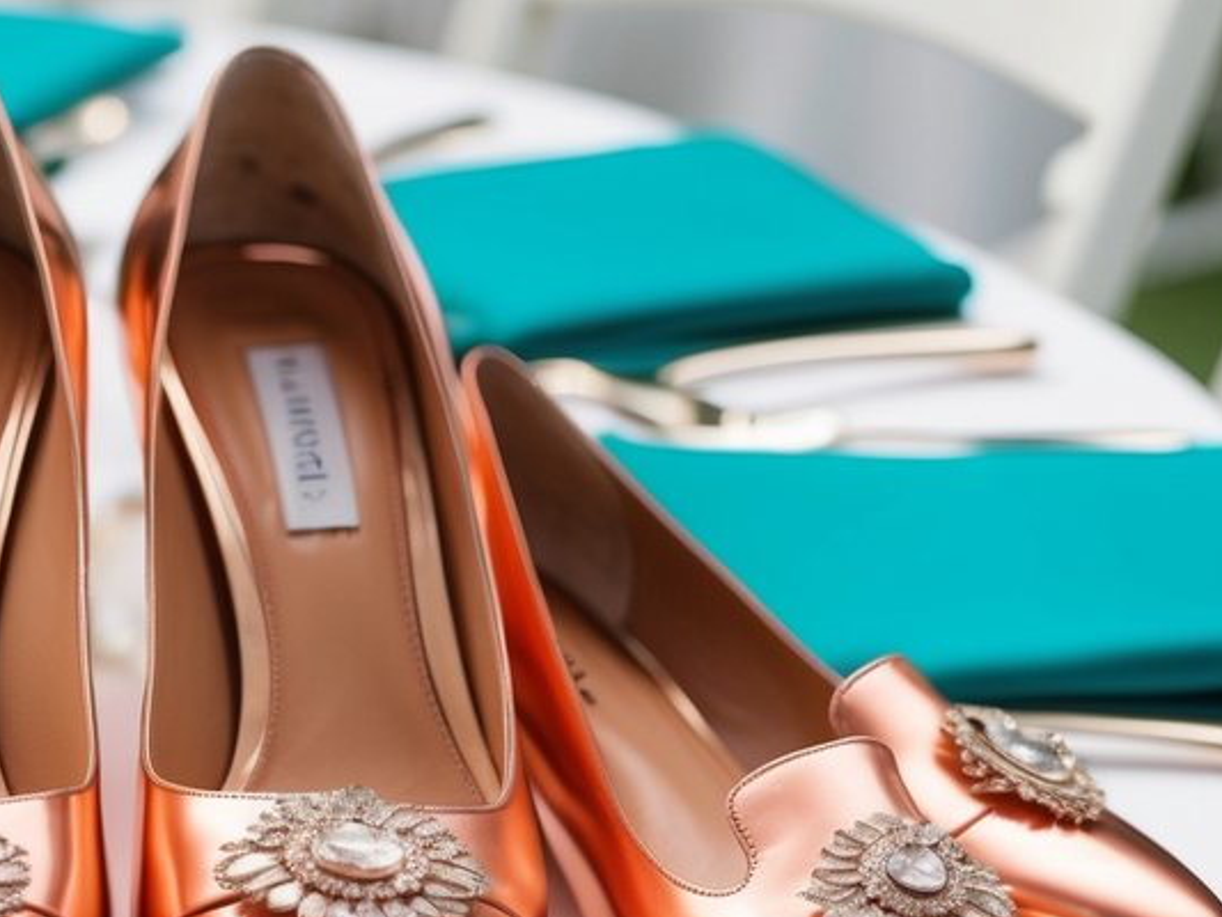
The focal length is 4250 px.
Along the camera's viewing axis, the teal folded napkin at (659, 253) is 95.2 centimeters out.
